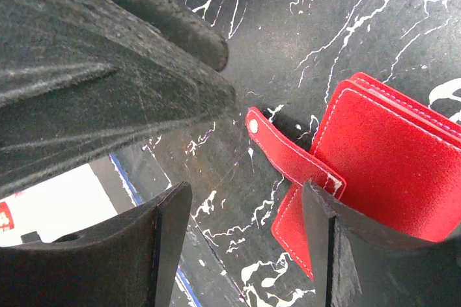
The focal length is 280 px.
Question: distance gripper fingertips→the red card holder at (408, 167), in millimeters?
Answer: 78 mm

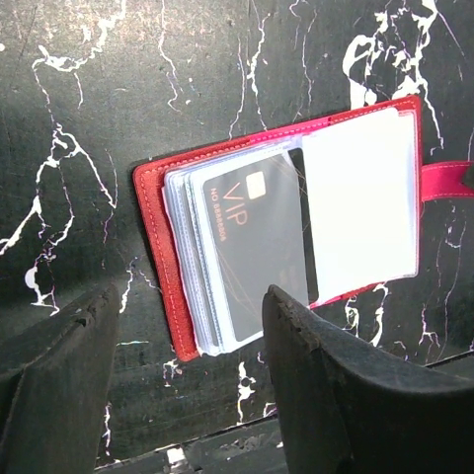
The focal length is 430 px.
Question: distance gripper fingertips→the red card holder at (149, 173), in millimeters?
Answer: 64 mm

